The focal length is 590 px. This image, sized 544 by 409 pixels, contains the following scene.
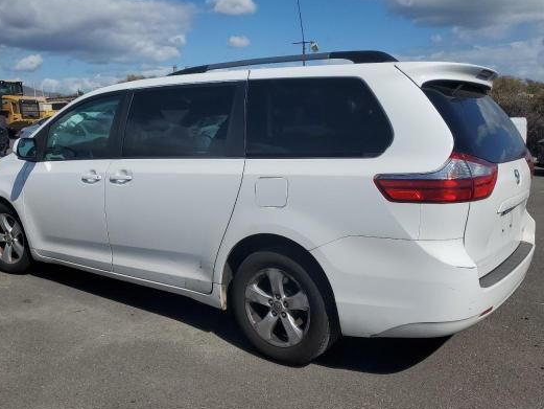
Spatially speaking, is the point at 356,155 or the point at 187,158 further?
the point at 187,158

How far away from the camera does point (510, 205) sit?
3.61 meters

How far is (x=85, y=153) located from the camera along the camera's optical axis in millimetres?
4731

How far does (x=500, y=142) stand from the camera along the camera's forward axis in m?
3.67

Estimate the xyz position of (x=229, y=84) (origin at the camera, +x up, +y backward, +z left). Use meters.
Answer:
(0.80, -3.96, 0.29)

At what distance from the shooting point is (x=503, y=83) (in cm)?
3372

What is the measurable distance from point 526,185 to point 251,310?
78.4 inches

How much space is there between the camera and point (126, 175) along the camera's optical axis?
432 cm

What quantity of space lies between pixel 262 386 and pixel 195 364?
52cm

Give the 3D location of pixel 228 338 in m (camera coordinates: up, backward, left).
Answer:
(-0.94, -4.16, 0.31)

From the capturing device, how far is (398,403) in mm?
3266

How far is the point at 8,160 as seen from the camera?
5.55m

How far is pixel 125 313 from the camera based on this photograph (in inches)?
183

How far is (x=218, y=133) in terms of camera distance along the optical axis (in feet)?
12.9

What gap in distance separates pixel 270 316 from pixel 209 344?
23.8 inches

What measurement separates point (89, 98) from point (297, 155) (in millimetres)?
2140

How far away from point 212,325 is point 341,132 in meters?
1.86

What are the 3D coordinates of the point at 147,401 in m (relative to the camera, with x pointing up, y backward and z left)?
(-1.09, -3.28, 0.69)

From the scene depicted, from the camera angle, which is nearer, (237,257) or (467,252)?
(467,252)

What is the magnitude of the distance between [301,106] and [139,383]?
1916 mm
